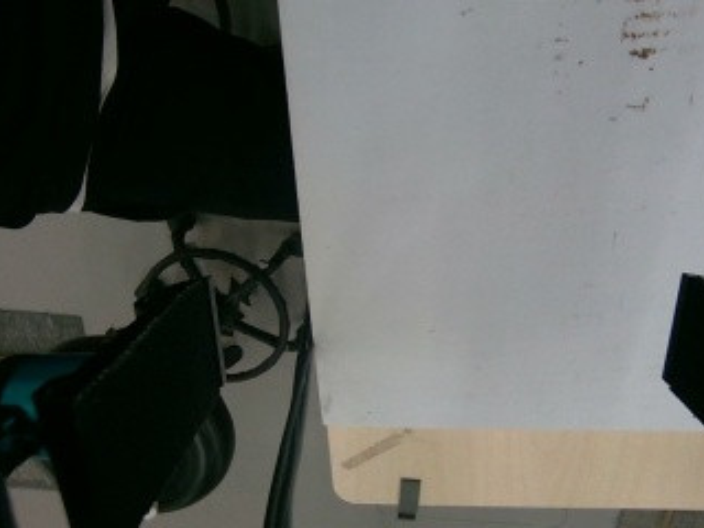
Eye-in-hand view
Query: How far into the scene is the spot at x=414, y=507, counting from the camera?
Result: Around 504mm.
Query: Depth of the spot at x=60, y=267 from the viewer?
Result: Around 1284mm.
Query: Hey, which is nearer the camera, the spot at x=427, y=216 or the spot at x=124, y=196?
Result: The spot at x=427, y=216.
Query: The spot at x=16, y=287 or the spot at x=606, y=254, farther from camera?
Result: The spot at x=16, y=287.
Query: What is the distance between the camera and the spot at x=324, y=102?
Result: Around 334mm.
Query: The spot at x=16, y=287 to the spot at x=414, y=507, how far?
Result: Around 1270mm.
